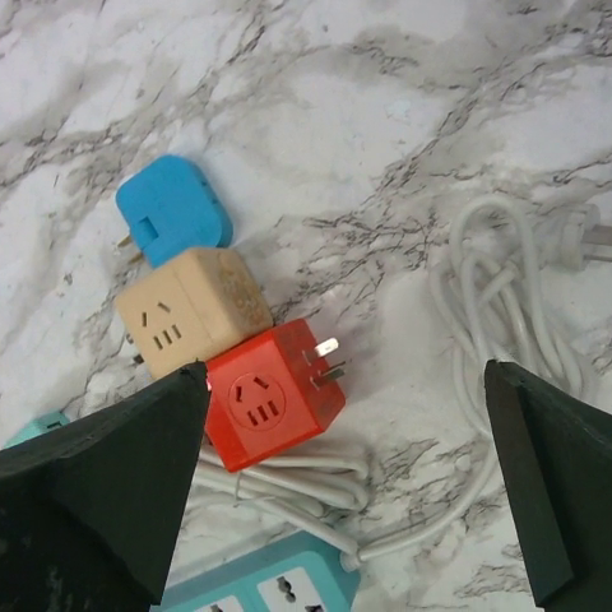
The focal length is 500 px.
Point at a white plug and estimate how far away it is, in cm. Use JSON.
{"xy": [574, 239], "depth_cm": 27.6}
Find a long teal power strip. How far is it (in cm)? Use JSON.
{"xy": [296, 574], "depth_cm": 29.5}
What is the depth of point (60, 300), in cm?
33.6
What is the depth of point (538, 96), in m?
0.275
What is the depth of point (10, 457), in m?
0.083
